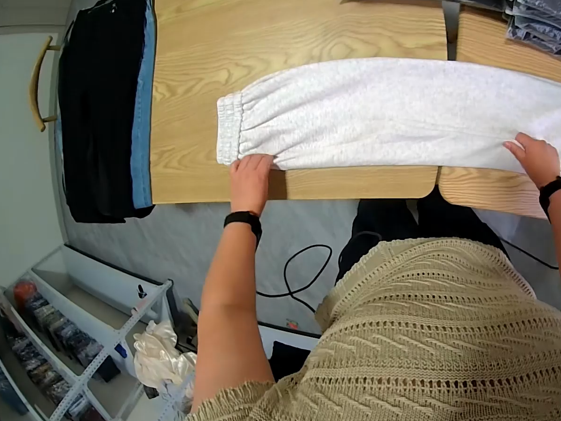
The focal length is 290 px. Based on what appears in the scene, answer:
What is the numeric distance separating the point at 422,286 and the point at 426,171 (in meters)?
0.306

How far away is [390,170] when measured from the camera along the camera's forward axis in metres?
0.504

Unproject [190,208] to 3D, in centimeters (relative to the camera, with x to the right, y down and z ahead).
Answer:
(-52.0, -1.3, 159.8)

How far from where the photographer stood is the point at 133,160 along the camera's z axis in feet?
2.277

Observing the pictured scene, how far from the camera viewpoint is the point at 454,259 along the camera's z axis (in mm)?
295

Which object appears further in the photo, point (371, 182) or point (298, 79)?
point (371, 182)

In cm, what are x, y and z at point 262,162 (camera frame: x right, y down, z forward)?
(-3.3, -8.4, 50.9)

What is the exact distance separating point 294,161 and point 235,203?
0.425ft

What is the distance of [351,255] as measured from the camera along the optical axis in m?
0.580

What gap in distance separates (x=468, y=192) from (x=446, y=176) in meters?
0.054

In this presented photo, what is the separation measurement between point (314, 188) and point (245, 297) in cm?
27.6

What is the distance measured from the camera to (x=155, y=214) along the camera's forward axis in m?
1.779

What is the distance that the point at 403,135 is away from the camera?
43.8cm

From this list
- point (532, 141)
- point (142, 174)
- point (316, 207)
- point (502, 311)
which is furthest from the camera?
point (316, 207)

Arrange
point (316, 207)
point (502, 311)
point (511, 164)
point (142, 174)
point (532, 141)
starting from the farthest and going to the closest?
point (316, 207) > point (142, 174) > point (511, 164) > point (532, 141) > point (502, 311)

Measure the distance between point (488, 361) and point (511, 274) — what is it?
23.5 cm

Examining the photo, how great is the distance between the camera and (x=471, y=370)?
142mm

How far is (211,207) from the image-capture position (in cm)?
152.0

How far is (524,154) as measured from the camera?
0.353m

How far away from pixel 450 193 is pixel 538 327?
369 millimetres

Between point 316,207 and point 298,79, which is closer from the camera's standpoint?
point 298,79

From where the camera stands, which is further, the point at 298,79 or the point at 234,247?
the point at 298,79

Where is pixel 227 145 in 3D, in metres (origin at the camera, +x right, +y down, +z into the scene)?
(-0.104, -0.122, 0.536)
